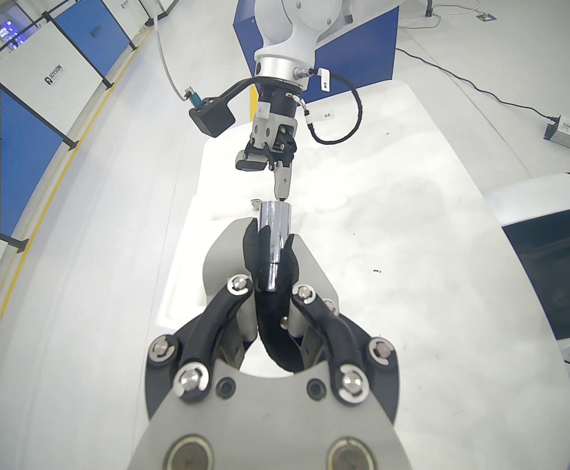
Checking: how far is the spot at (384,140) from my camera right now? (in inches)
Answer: 18.4
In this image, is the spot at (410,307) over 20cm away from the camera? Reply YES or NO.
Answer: YES
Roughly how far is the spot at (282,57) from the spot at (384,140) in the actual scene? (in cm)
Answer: 32.3
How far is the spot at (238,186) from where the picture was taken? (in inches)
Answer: 21.4
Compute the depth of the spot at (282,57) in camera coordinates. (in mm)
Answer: 248
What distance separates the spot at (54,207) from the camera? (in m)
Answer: 2.088
